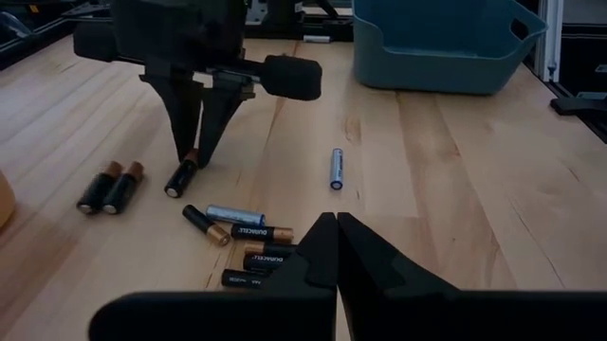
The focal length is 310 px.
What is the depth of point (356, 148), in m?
0.294
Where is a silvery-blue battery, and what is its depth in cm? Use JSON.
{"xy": [229, 214], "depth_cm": 22.1}
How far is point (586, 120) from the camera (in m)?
0.329
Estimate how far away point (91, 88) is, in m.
0.376
